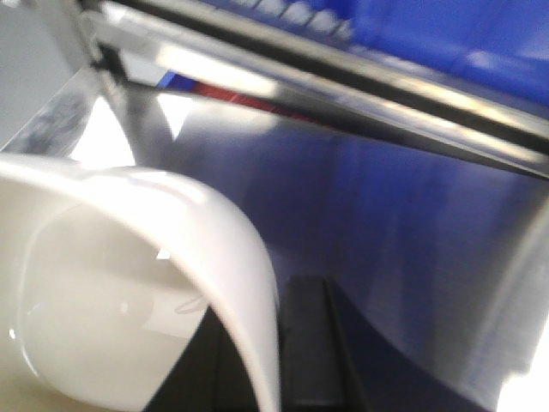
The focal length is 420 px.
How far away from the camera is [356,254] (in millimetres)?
401

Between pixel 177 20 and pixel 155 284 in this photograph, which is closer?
pixel 155 284

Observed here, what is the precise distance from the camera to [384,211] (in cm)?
42.8

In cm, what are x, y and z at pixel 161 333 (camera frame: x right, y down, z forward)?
(-4.4, 5.6, 16.9)

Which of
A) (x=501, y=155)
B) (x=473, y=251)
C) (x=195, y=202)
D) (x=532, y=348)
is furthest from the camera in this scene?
(x=501, y=155)

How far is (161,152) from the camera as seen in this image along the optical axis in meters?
0.489

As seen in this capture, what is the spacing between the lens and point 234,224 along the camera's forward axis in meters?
0.119

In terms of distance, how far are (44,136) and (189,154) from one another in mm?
182

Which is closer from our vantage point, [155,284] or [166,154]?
[155,284]

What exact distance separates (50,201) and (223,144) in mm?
345

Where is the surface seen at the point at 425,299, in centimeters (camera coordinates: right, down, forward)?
(13.4, 9.4, 37.2)

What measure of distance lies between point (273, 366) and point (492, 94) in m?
0.459

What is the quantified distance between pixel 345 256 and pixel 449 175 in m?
0.152

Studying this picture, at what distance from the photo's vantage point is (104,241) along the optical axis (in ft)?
0.544

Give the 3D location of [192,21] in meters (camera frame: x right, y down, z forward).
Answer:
(-0.095, -0.204, 0.508)

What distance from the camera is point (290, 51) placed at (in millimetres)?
490

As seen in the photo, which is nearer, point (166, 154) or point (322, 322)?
point (322, 322)

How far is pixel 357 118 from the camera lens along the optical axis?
0.485 meters

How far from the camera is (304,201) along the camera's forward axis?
44.0cm

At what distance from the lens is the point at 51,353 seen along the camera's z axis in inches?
6.34

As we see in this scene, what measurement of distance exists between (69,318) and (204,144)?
1.128 feet

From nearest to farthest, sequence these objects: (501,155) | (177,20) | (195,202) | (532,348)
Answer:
(195,202) < (532,348) < (501,155) < (177,20)

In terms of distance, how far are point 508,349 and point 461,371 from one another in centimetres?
4.4
